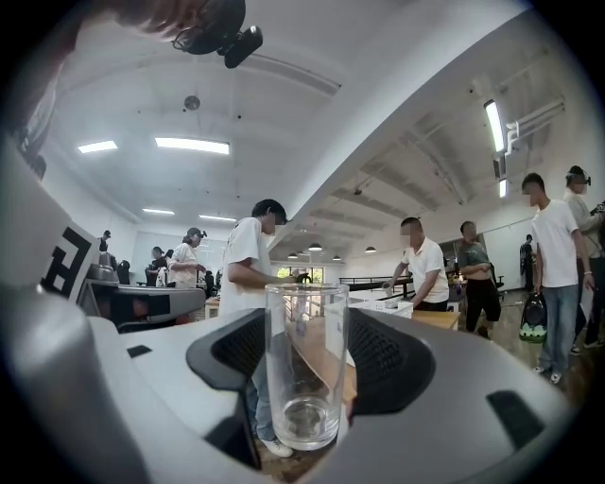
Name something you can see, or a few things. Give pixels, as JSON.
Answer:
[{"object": "clear glass cup", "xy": [304, 365]}]

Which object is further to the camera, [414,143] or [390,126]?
[414,143]

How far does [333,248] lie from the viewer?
7.68 m

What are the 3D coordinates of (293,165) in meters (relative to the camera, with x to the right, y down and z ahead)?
(-0.317, -1.754, 3.156)

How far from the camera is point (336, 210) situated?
215.29 inches

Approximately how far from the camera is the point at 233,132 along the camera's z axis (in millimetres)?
2184

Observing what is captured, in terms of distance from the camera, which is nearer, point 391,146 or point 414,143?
point 414,143

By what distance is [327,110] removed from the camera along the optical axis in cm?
173.0

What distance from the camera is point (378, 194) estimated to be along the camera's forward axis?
435.2 cm

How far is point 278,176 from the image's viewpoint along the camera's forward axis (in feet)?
11.69

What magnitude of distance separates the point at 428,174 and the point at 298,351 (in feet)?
15.61

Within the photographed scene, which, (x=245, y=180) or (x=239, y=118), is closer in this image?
(x=239, y=118)

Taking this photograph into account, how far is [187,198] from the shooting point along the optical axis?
4.25 metres

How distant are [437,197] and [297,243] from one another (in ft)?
21.19

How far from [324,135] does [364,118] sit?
933 millimetres

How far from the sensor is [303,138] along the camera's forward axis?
244.3cm

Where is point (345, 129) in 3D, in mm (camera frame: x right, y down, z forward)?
(418, -1206, 1299)

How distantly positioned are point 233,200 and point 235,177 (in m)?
1.41
